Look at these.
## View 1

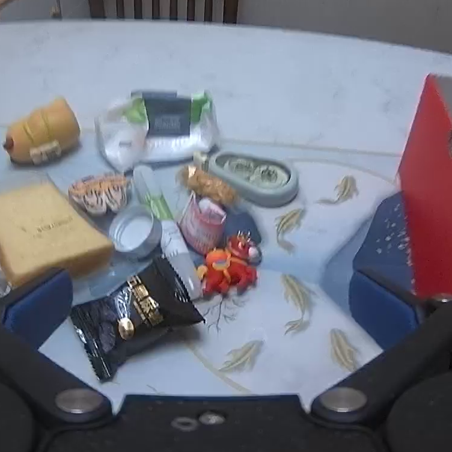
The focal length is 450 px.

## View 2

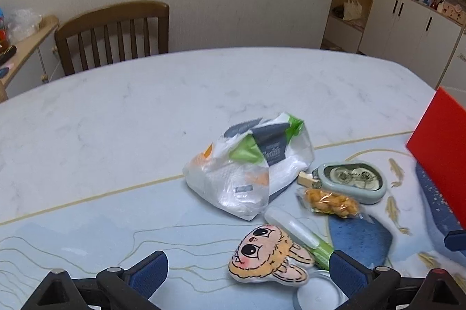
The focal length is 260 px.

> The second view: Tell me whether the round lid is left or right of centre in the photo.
Right
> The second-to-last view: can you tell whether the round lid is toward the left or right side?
Left
